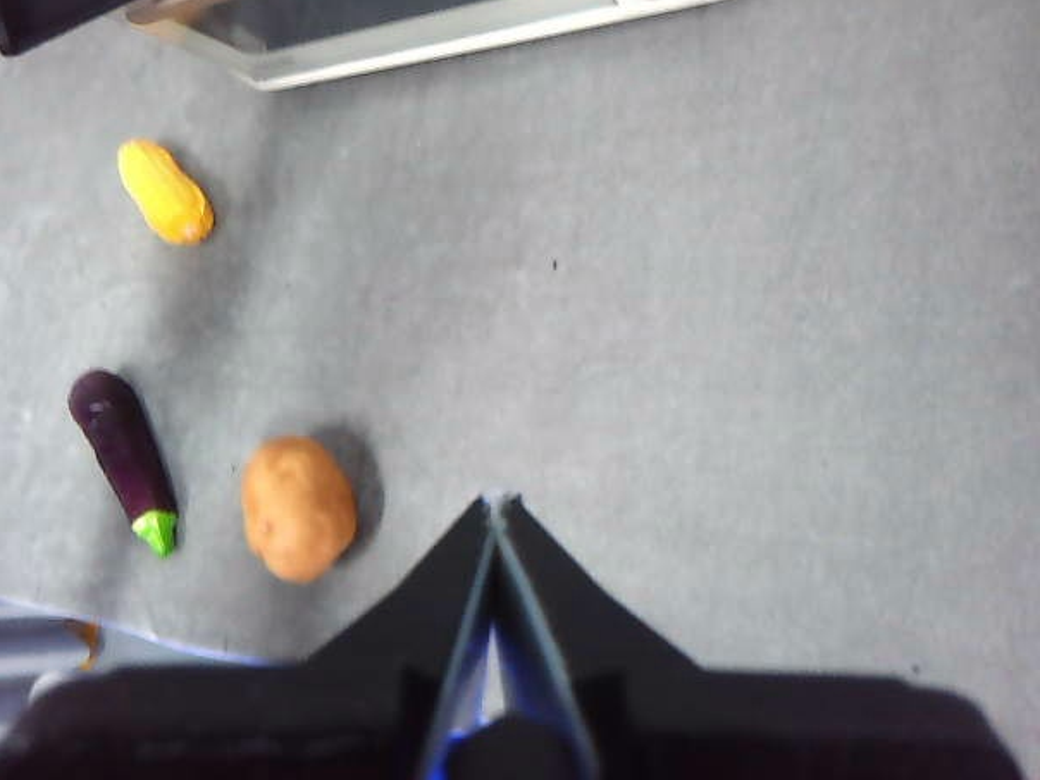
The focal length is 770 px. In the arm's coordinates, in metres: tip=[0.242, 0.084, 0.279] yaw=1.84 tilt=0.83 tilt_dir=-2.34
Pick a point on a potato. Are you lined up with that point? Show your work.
Potato: pixel (298, 507)
Where the gripper would land, going straight down: (782, 587)
Offset right in the picture ≈ -0.254 m
Offset up in the picture ≈ 0.045 m
Picture right, in the arm's axes = (cos(yaw), sin(yaw)) = (cos(1.84), sin(1.84)) = (-0.266, 0.964)
Picture up, in the arm's axes = (-sin(yaw), cos(yaw)) = (-0.964, -0.266)
Move = offset right * picture right + offset up * picture up = -0.254 * (-0.266, 0.964) + 0.045 * (-0.964, -0.266) = (0.024, -0.257) m
New position = tip + move = (0.242, 0.084) + (0.024, -0.257) = (0.266, -0.173) m
Length of the move = sqrt(0.024^2 + (-0.257)^2) = 0.258 m
Lined up (within 0.02 m)? 0.258 >= 0.02, so no
